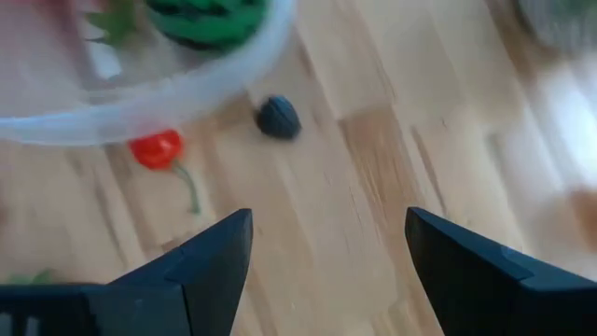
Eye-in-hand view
sensor-to-point at (478,134) distance - 203 millimetres
depth excess of the point at (485,161) over the point at (232,80) - 51 millimetres
estimated depth of the point at (237,78) - 152 millimetres
the point at (373,115) distance from viewpoint - 194 millimetres
measured distance the point at (92,134) to the point at (237,78) - 71 millimetres
depth gap the point at (145,29) vs the point at (92,134) - 36 millimetres
